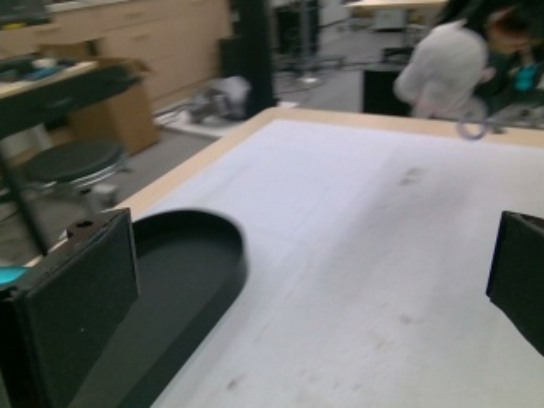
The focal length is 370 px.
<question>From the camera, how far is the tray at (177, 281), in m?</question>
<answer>Its depth is about 0.366 m.</answer>
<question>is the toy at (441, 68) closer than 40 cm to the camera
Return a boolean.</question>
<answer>True</answer>
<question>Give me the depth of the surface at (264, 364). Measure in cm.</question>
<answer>I'd say 28.0 cm.</answer>
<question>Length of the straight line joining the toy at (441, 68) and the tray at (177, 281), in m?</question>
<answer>roughly 0.292 m</answer>
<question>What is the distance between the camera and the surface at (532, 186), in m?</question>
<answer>0.443 m from the camera.</answer>
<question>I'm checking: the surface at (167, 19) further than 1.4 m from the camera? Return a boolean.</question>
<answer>True</answer>
